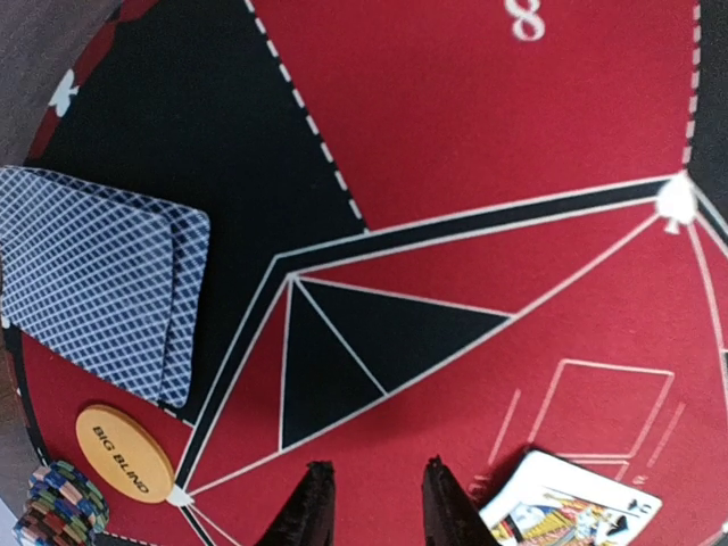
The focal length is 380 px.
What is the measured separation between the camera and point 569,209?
85mm

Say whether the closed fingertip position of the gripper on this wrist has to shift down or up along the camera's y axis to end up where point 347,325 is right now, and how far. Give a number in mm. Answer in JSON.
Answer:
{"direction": "up", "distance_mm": 41}

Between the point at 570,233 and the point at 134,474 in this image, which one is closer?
the point at 570,233

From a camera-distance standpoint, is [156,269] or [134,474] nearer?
[156,269]

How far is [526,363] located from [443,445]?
0.116 ft

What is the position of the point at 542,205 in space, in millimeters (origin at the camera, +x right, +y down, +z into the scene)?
(40, -19, 86)

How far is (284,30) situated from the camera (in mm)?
77

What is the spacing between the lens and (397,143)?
84 millimetres

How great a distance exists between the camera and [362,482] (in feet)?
0.375

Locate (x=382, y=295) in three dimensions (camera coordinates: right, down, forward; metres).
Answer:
(0.002, 0.003, 0.095)

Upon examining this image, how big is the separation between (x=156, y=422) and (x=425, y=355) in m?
0.097

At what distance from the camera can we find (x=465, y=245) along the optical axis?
0.090 metres

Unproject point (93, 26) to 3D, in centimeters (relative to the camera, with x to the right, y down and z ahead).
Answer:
(-8.7, -7.9, 7.7)

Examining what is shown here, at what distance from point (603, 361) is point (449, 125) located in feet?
0.256

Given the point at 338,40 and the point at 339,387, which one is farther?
the point at 339,387

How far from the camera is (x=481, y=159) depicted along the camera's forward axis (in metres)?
0.084

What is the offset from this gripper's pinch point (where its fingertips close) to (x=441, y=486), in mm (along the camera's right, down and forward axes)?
(14, -7, -17)

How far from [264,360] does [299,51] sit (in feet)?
0.267

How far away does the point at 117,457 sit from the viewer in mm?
119

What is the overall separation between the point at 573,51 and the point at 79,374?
18.9 centimetres

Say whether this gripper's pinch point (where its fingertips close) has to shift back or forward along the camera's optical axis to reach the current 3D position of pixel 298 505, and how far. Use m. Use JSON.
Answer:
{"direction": "back", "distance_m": 0.023}

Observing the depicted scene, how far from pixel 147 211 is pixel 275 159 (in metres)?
0.037

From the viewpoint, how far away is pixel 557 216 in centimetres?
8.6

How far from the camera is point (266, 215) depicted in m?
0.091

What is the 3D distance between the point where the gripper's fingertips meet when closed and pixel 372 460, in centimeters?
1.8
